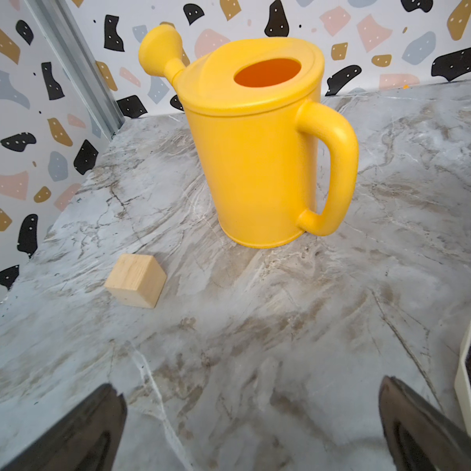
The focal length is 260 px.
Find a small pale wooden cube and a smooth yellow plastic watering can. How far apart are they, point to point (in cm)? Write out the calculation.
Small pale wooden cube: pixel (134, 283), depth: about 19.6 cm
Smooth yellow plastic watering can: pixel (249, 90), depth: about 15.0 cm
Gap across the image: about 13.9 cm
Depth gap = 19.6 - 15.0 = 4.6 cm
Total distance = sqrt(gap across the image^2 + depth gap^2) = sqrt(13.9^2 + 4.6^2) = 14.6 cm
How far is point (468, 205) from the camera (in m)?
0.226
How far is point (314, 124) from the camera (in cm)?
15.1
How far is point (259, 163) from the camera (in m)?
0.171
